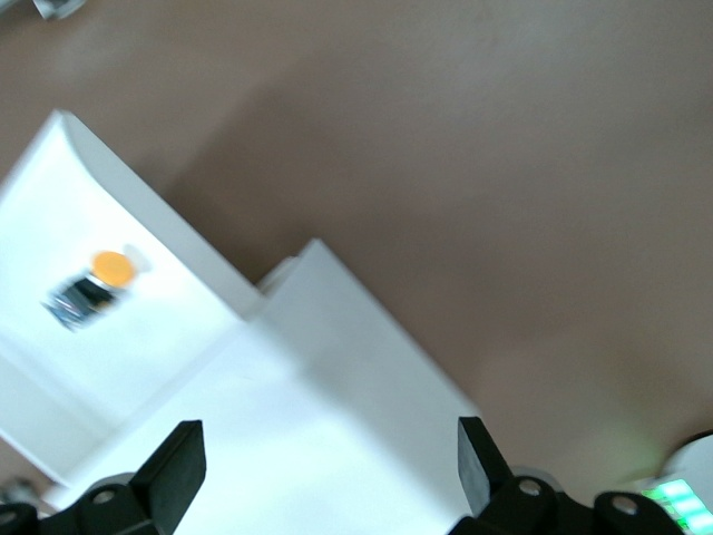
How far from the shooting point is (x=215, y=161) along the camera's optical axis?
0.57 m

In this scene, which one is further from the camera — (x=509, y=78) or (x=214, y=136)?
(x=214, y=136)

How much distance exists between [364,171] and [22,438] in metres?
0.46

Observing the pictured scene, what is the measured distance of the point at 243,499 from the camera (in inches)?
14.65

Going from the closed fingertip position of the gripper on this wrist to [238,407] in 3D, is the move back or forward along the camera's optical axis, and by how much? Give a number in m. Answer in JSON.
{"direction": "forward", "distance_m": 0.176}

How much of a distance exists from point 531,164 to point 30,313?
58.1cm

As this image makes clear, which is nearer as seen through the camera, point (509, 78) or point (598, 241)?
point (509, 78)

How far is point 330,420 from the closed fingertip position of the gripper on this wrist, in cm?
18.1

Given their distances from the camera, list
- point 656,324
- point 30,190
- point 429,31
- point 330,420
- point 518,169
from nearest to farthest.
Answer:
point 330,420 < point 30,190 < point 429,31 < point 518,169 < point 656,324

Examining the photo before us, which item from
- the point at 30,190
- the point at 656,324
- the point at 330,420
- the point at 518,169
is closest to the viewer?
the point at 330,420

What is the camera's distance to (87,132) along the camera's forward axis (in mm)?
362

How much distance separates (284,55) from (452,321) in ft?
1.35

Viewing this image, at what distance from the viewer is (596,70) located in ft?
1.63

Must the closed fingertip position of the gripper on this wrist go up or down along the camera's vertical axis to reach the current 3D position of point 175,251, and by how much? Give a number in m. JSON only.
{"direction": "up", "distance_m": 0.074}

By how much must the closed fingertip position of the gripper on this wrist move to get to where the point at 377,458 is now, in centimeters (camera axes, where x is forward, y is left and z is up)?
(18.0, -2.5, -9.2)

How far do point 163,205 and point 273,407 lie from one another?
0.20 m

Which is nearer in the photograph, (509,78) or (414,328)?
(509,78)

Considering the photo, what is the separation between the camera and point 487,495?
115mm

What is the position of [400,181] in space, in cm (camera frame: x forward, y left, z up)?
(55.6, -5.3, 11.3)

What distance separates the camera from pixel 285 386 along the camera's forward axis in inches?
12.97

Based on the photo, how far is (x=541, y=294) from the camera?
1.915 ft

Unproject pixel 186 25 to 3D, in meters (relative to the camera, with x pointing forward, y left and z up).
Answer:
(0.524, 0.212, 0.299)

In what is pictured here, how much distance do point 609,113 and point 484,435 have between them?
0.51 m

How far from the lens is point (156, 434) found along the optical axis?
0.36m

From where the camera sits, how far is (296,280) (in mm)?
424

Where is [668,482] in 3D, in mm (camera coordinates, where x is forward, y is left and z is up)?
(637, -461, -317)

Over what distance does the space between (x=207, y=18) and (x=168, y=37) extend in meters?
0.06
